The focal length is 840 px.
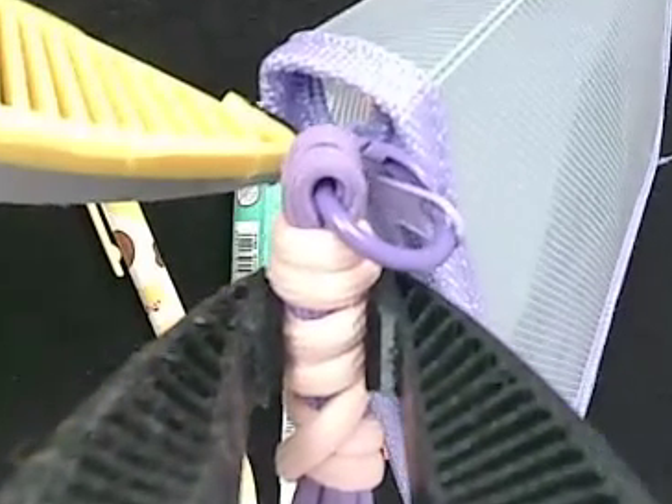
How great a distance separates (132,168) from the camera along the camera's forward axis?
11.0 cm

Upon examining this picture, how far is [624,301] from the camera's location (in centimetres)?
31.8

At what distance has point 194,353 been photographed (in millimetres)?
111

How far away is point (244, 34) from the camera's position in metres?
0.287

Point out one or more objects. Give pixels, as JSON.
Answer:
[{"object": "purple mesh pouch", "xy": [545, 106]}]

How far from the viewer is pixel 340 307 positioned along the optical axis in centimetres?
12.4

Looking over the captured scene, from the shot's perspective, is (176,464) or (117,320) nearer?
(176,464)

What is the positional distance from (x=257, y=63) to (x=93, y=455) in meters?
0.212

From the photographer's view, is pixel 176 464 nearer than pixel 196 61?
Yes

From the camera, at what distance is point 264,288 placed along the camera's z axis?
0.125 meters

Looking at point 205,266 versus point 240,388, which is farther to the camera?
point 205,266

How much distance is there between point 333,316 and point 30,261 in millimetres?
171

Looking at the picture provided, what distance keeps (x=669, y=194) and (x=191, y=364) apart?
0.265 metres

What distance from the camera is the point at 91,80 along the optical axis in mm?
111

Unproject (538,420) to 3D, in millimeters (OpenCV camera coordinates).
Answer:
(23, 19, 98)

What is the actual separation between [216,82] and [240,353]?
7.35 inches

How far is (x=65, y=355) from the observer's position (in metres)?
0.269

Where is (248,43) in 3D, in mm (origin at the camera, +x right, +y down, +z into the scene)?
(-30, -72, 287)
